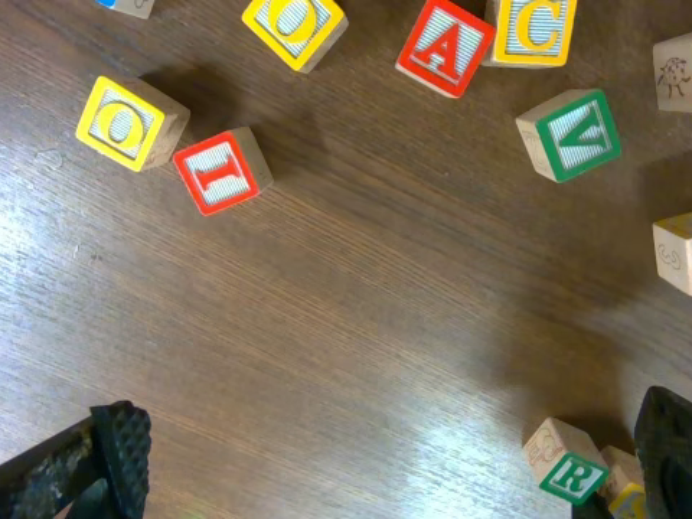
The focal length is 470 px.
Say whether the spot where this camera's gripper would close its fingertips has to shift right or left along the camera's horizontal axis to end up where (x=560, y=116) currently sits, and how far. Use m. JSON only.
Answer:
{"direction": "right", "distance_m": 0.085}

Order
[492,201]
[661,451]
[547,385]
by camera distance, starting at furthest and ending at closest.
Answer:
[547,385] > [492,201] > [661,451]

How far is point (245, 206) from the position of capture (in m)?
0.246

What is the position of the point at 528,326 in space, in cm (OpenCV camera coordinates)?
(10.3, 3.8, 25.6)

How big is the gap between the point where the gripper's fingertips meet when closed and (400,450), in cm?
21.7

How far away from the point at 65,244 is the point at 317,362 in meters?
0.151

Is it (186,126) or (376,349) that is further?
(376,349)

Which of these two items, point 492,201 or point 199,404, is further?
point 199,404

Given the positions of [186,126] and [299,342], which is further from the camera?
[299,342]

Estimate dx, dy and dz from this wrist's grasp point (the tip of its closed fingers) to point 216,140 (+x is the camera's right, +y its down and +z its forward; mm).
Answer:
(-61, -85, 110)

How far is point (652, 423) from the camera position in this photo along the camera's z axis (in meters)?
0.081

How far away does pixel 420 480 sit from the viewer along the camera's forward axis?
29.9cm

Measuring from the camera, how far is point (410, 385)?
0.275m

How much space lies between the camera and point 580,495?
0.256 metres

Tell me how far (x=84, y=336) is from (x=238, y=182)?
14.8 centimetres

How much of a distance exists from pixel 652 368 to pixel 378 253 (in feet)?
0.573

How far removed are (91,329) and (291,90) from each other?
179 mm

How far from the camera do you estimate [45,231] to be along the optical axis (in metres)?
0.260

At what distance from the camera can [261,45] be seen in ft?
0.720

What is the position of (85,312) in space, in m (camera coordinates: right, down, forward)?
(-0.147, 0.030, 0.275)

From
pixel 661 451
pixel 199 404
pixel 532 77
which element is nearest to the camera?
pixel 661 451

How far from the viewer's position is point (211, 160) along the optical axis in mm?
208

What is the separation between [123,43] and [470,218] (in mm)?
187

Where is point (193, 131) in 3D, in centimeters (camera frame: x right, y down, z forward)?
(-7.4, -6.3, 23.5)

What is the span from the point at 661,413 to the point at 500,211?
16.7 cm

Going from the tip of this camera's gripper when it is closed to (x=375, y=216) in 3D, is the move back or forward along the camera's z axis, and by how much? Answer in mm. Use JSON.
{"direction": "forward", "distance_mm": 147}

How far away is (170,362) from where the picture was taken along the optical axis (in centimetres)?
28.2
